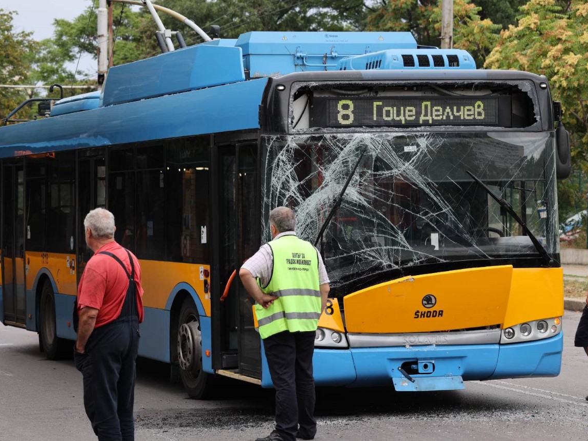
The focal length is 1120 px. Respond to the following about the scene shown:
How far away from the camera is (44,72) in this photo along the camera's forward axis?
202 feet

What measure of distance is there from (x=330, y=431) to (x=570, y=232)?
69.5 feet

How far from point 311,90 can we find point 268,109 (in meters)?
0.38

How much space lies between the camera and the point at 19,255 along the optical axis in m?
15.5

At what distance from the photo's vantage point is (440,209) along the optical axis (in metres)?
8.93

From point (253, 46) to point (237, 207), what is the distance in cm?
201

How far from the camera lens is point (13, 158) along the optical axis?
1576cm

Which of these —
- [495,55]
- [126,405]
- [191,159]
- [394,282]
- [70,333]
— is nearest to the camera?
[126,405]

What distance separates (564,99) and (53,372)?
13641 millimetres

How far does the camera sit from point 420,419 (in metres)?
9.01

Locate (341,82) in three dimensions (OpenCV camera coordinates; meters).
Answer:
(0.38, -1.11, 8.98)

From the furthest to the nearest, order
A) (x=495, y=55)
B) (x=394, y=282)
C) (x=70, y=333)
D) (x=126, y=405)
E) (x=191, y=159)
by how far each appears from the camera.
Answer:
(x=495, y=55) > (x=70, y=333) > (x=191, y=159) > (x=394, y=282) > (x=126, y=405)

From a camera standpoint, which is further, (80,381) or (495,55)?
(495,55)

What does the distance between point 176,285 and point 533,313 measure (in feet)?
11.2

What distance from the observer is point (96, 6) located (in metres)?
58.3

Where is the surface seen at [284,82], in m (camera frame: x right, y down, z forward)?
(-0.08, -1.10, 8.87)

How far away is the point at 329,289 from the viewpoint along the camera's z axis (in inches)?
315

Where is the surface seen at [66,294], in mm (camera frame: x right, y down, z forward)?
(-2798, 904, 13730)

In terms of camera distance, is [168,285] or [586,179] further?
[586,179]

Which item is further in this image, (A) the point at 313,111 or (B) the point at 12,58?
(B) the point at 12,58

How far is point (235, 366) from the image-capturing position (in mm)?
9696

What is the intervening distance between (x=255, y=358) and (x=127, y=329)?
8.99ft

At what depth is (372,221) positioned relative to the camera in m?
8.84
